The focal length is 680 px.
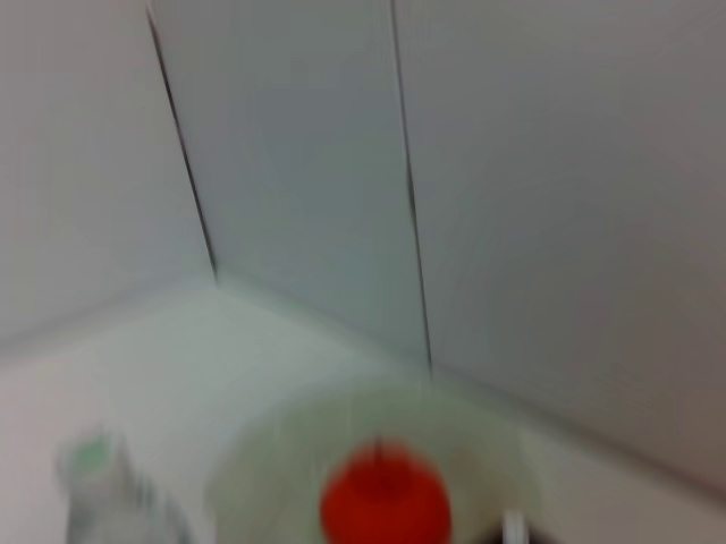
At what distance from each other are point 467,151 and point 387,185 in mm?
106

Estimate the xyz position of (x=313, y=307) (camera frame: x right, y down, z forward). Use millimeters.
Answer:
(-64, 38, 771)

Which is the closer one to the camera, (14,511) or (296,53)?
(14,511)

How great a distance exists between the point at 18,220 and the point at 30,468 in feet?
1.008

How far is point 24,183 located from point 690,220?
2.177ft

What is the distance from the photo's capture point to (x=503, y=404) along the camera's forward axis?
1.630 feet

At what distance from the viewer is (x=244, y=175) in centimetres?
77.5

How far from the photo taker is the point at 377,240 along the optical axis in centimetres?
64.4

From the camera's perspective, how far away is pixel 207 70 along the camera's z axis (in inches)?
28.99

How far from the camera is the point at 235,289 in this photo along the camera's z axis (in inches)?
32.87

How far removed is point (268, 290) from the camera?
2.698 ft

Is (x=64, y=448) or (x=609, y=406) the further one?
(x=64, y=448)

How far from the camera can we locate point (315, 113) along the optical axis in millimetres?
625

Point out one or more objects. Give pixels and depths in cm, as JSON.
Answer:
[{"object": "orange", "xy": [380, 511], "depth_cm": 43.8}]

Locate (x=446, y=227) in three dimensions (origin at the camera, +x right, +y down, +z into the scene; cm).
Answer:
(6.2, -3.8, 56.4)

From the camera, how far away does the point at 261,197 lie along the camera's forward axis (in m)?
0.769

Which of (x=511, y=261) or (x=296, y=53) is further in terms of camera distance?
(x=296, y=53)

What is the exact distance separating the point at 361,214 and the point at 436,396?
19.6 centimetres
